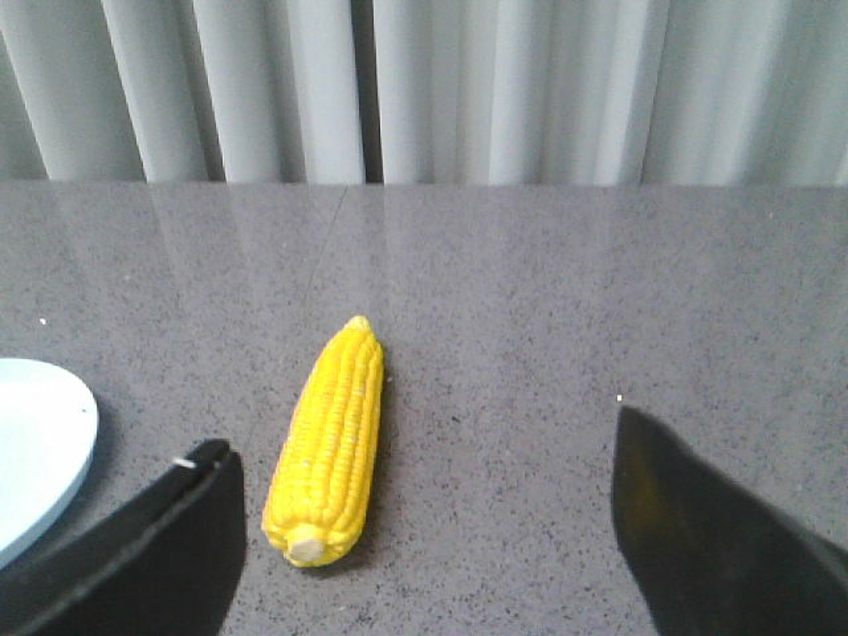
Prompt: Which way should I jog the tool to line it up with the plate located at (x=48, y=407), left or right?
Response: left

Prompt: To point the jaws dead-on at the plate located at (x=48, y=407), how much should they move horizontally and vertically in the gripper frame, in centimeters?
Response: left: 23.7 centimeters, down: 13.5 centimeters

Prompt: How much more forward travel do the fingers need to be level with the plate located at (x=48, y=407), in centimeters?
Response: approximately 26.3 centimeters

